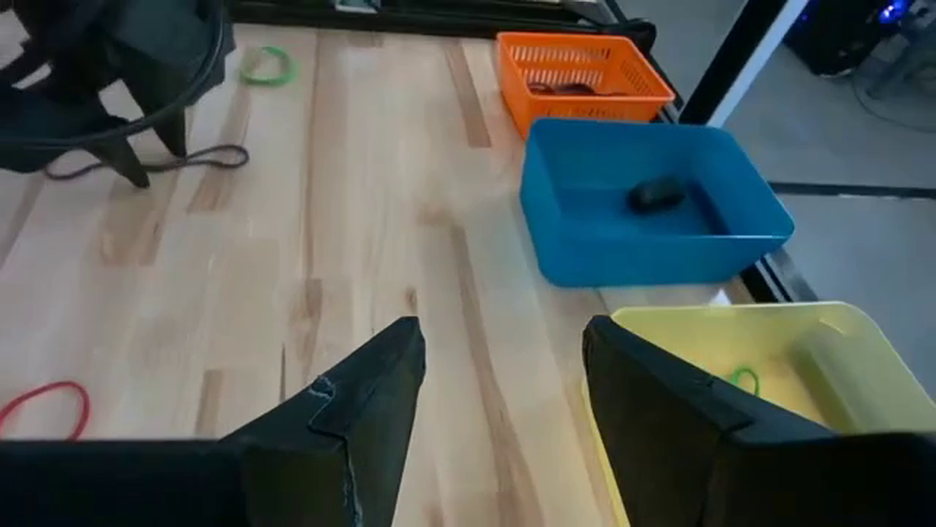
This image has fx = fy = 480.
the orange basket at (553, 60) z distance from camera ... 50 centimeters
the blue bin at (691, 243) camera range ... 32 centimeters
